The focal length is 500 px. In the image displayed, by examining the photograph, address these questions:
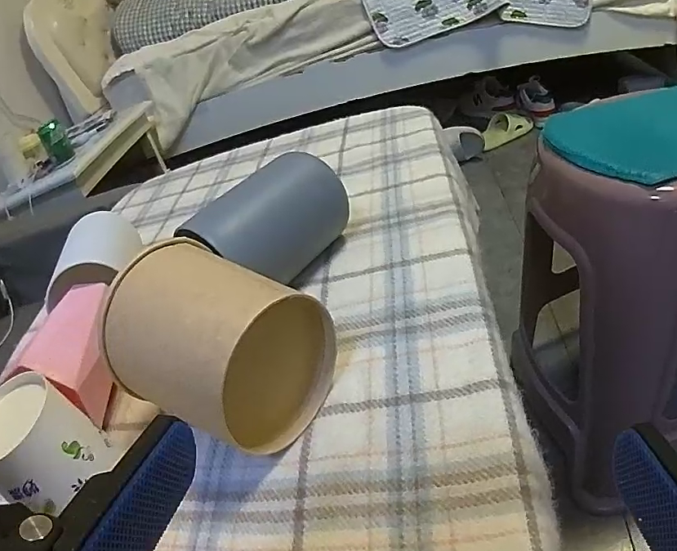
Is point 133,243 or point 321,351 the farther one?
point 133,243

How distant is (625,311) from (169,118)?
143.1 centimetres

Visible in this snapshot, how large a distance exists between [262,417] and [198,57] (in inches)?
56.88

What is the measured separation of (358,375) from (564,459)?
0.52 m

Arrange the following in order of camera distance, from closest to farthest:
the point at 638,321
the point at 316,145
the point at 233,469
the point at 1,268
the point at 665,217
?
1. the point at 233,469
2. the point at 665,217
3. the point at 638,321
4. the point at 316,145
5. the point at 1,268

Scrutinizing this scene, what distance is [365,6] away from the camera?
4.252 feet

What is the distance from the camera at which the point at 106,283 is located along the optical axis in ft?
1.05

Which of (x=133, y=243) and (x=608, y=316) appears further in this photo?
(x=608, y=316)

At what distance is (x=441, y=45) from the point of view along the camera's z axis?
131.3 cm

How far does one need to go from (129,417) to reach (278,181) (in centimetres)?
17.2

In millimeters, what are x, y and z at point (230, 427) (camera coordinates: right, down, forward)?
(-45, 61, 197)

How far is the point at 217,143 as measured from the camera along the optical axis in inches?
62.21

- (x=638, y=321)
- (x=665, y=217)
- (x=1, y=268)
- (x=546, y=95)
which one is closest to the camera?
(x=665, y=217)

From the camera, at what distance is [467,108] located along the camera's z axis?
1.60m

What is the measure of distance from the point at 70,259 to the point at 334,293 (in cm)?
18.6

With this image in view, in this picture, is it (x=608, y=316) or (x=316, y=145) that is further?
(x=316, y=145)

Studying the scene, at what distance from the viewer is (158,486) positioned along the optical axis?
93 mm

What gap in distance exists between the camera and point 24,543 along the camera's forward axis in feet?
0.20

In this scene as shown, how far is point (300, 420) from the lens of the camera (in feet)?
0.77

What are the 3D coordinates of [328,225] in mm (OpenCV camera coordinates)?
(-7, -32, 326)

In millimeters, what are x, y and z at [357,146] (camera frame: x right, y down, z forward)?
(17, -126, 485)

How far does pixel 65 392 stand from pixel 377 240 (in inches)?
8.64

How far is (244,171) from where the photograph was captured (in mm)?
524
